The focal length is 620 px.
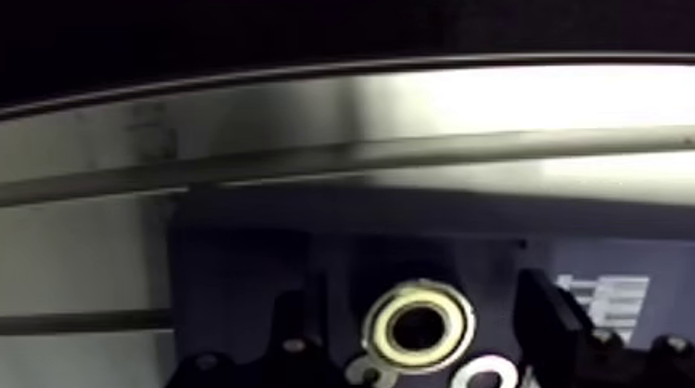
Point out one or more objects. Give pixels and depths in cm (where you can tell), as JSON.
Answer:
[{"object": "white label", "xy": [596, 300]}, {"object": "bearing", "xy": [419, 327], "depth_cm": 18.3}, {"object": "flat washer", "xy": [480, 387], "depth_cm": 20.2}]

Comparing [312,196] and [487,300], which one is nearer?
[312,196]

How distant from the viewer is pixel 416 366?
7.30 inches

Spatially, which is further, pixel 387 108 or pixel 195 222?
pixel 387 108

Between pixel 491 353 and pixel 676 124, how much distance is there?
100 mm

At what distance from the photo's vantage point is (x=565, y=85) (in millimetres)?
174

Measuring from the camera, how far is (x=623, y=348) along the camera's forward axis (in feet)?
0.427

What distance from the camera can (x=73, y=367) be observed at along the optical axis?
0.664ft

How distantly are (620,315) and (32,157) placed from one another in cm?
20.0

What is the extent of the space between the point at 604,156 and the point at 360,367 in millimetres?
104

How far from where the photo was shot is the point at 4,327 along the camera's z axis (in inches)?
7.86

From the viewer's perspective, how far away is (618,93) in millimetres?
175

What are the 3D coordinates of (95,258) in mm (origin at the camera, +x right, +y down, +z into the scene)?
(-81, 20, 186)

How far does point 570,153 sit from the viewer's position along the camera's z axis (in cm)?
18.3

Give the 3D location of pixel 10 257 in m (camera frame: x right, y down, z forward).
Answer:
(-0.113, 0.020, 0.185)

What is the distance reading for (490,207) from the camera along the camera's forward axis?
17.1 cm

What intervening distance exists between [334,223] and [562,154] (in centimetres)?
7.8
